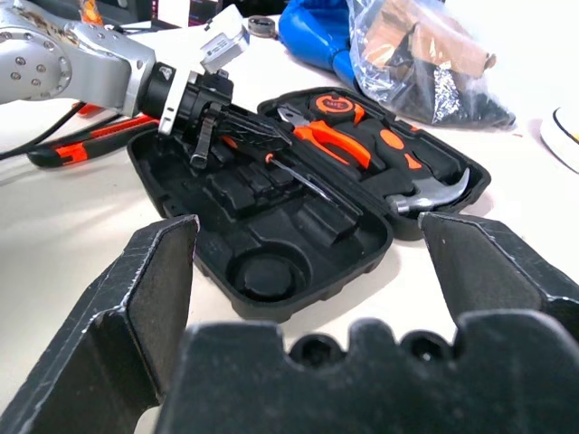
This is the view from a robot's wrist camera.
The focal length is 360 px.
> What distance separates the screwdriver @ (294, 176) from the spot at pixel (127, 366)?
0.275 meters
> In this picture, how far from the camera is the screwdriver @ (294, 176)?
0.326 meters
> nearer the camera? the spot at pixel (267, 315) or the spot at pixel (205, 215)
the spot at pixel (267, 315)
